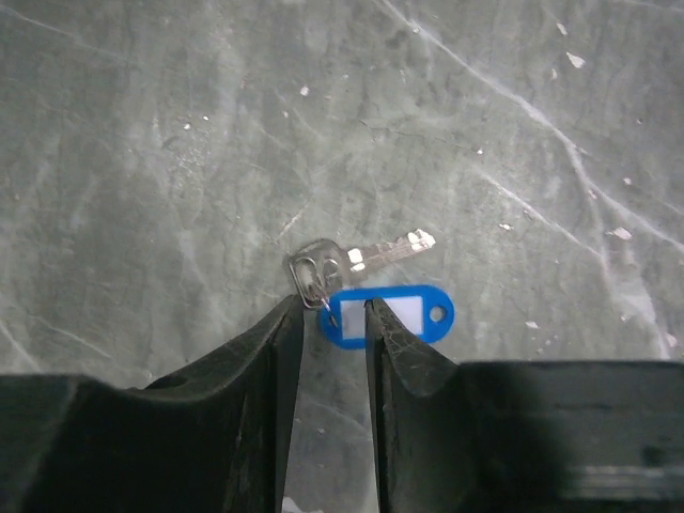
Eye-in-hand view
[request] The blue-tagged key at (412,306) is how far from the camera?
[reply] About 154 mm
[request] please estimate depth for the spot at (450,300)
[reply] About 155 mm
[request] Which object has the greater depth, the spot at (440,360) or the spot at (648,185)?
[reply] The spot at (648,185)
